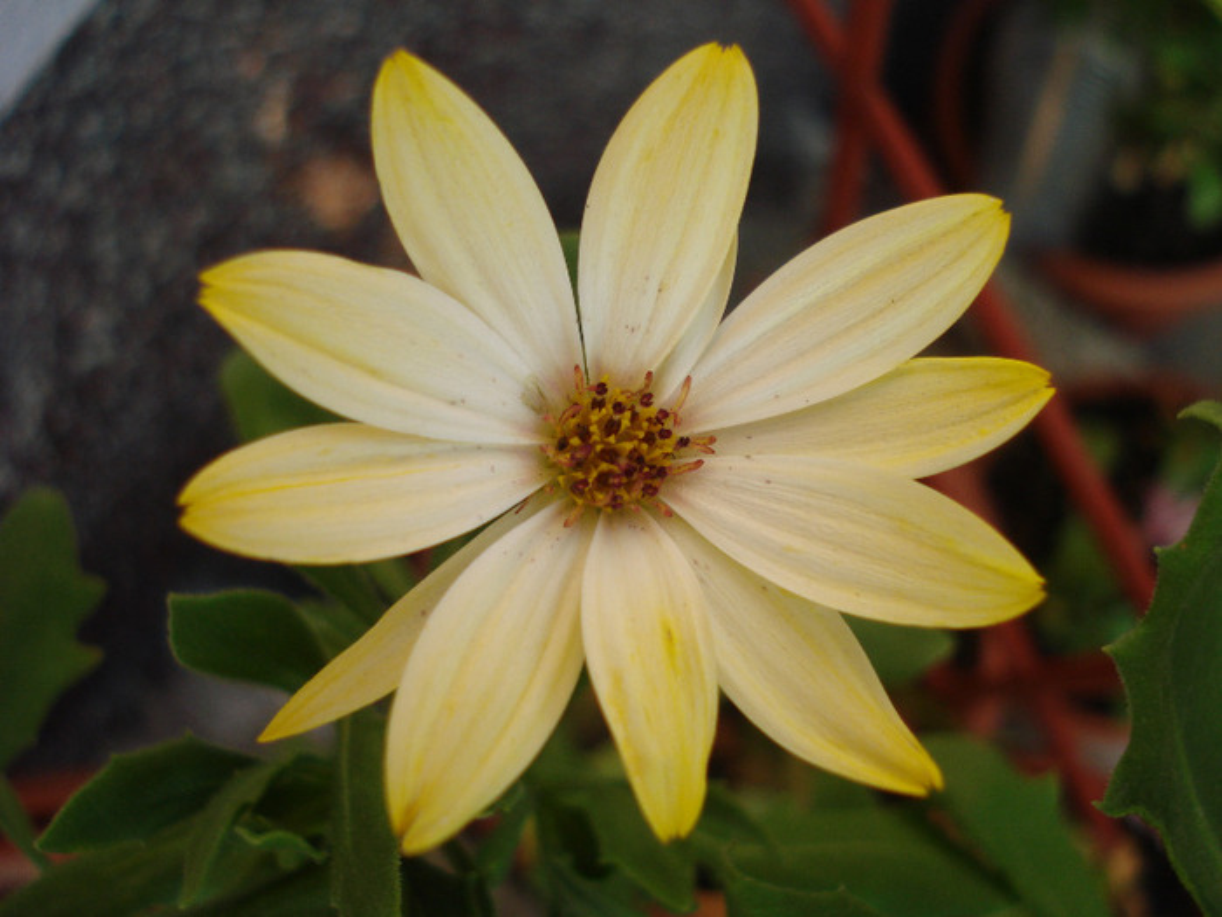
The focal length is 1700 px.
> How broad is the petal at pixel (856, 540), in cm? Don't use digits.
One centimetre.
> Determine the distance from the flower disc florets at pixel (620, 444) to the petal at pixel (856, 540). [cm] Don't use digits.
Two centimetres.
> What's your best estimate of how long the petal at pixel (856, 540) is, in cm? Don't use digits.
Three centimetres.
